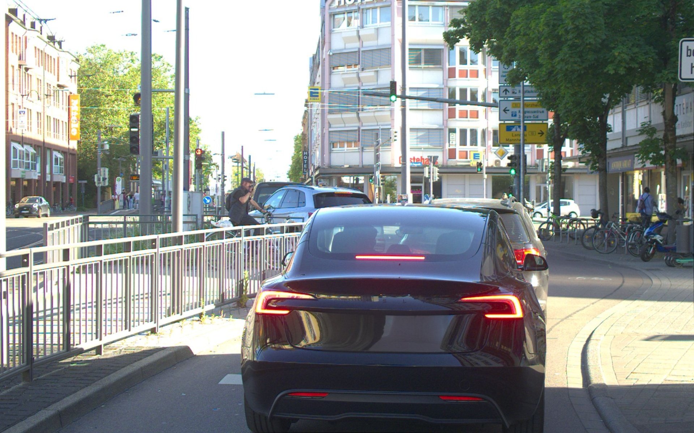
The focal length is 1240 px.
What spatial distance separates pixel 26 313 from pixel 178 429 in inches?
58.6

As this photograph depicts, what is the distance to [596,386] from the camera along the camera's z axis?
9866mm

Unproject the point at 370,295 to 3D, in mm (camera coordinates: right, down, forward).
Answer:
(143, 459, 6829)

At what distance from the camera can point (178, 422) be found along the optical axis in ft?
27.2

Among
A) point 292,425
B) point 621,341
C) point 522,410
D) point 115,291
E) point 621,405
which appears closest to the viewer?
point 522,410

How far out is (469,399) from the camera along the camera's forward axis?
6.79 m

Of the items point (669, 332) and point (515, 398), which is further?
point (669, 332)

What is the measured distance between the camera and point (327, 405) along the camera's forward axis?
22.7ft

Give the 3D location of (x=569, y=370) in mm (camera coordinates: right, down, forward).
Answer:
(1944, 1363, 10687)

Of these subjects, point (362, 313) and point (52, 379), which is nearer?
point (362, 313)

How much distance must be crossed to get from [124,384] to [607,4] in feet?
67.8

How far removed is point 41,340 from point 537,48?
88.9 ft

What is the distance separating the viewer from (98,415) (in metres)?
8.37

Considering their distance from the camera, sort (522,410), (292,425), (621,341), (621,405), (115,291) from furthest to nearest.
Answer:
1. (621,341)
2. (115,291)
3. (621,405)
4. (292,425)
5. (522,410)

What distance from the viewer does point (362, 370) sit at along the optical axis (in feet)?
22.6

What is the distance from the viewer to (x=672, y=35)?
2903 centimetres

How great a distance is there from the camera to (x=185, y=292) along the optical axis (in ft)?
40.4

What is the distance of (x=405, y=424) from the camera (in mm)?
6804

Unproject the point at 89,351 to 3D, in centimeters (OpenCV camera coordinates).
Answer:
(-203, 110, 982)

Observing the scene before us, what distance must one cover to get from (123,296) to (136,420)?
2.52 metres

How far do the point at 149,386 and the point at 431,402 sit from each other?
347 centimetres

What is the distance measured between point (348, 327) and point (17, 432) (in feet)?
6.74

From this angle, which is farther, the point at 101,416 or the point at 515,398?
the point at 101,416
